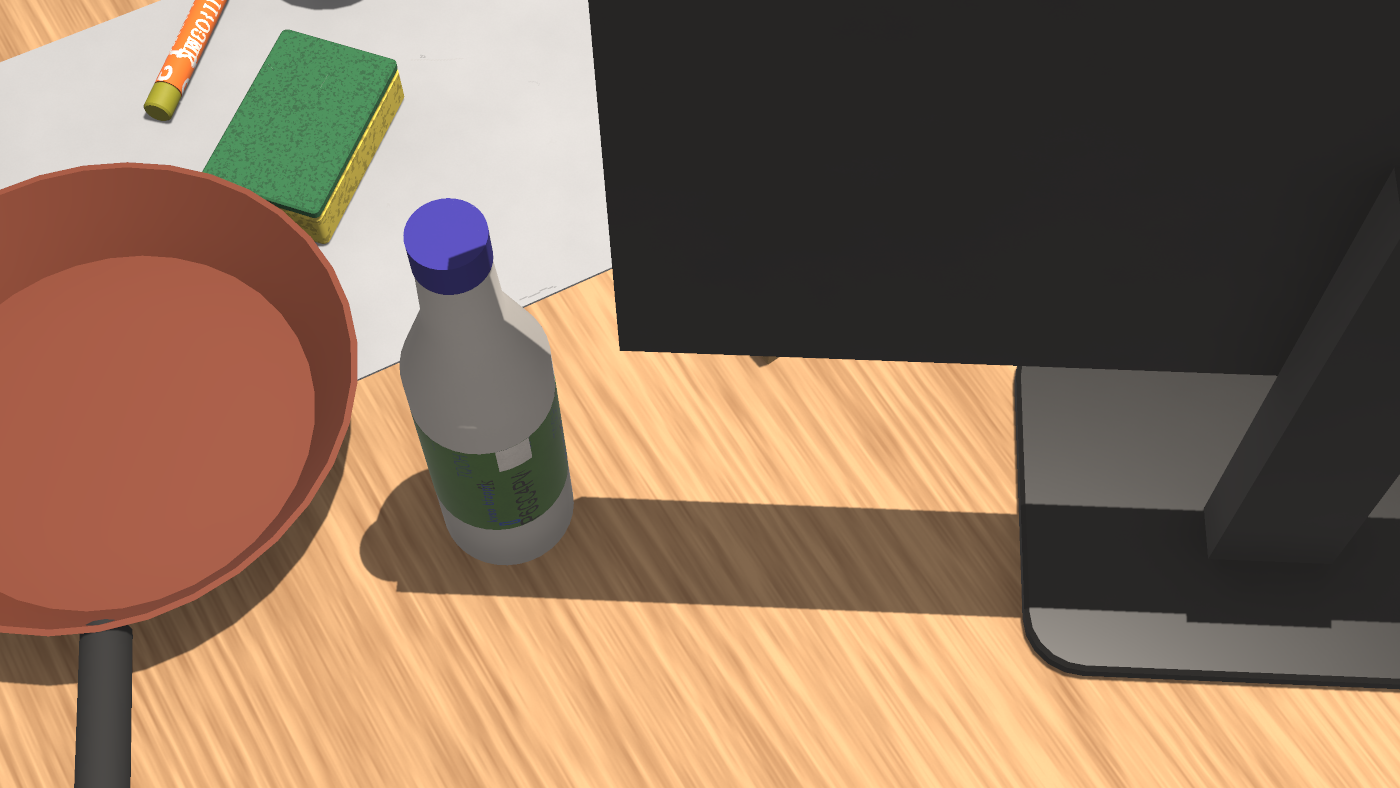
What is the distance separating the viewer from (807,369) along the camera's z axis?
35.48 inches

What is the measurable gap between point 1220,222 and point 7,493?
552mm

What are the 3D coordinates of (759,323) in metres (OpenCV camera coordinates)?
(0.023, -0.027, 0.729)

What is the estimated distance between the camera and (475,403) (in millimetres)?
724

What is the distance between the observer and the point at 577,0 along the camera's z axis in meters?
1.004

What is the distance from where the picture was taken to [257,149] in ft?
3.030

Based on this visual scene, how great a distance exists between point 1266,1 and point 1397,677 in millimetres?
383

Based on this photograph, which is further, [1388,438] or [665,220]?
[1388,438]

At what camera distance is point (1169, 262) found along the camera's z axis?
0.676 metres

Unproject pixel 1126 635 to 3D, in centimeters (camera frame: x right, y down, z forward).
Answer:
(18.7, 10.6, 82.7)

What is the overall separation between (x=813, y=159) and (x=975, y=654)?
29.3 centimetres

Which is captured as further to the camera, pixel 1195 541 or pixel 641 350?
pixel 1195 541

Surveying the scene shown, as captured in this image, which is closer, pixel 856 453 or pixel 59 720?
pixel 59 720

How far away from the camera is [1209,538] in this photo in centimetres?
84.3

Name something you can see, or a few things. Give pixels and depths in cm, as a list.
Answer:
- bottle (482, 394): 72.2 cm

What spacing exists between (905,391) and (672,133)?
0.306 meters

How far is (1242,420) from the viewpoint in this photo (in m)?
0.876

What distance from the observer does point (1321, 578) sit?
83.9cm
